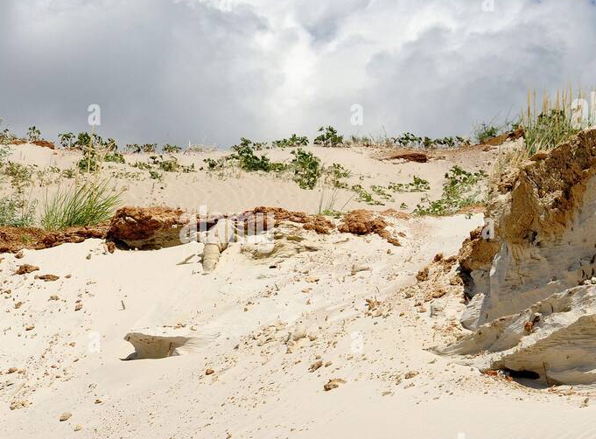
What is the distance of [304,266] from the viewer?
44.8ft

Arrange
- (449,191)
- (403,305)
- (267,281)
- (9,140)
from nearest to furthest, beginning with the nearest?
(403,305) → (267,281) → (449,191) → (9,140)

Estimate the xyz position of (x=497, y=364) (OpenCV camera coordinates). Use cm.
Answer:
(175, 128, 922)

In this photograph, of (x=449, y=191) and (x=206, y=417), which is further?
(x=449, y=191)

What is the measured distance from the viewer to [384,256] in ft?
45.2

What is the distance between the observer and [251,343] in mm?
11532

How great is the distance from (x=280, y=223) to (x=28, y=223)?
553 centimetres

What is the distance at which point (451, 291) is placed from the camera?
11334 mm

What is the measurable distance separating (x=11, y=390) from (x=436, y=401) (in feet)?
17.2

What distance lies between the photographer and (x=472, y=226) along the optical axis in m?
15.2

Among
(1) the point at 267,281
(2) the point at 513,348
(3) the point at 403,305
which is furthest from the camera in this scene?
(1) the point at 267,281

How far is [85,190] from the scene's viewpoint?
17.9 m

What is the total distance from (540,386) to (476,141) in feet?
83.1

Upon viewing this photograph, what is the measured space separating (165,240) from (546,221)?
20.7 ft

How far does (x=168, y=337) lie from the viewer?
11858mm

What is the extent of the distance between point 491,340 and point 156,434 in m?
3.27

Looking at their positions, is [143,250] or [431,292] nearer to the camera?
[431,292]

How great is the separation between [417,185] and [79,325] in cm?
1468

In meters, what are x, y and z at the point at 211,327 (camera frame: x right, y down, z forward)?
(-1.02, 1.28, 12.18)

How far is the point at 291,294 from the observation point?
12.9m

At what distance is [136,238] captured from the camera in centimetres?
1466

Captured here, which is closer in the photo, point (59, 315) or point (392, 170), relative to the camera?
point (59, 315)

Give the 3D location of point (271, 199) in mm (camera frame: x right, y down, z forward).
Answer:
(-652, -483, 25679)
